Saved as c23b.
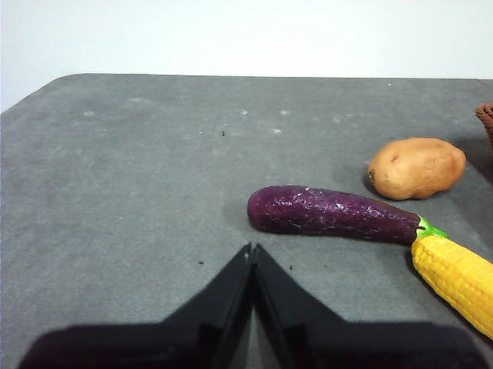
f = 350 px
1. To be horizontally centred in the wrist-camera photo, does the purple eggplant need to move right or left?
left
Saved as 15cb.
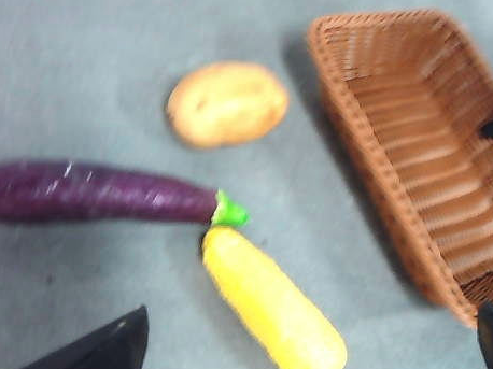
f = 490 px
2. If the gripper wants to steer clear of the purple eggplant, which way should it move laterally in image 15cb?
right
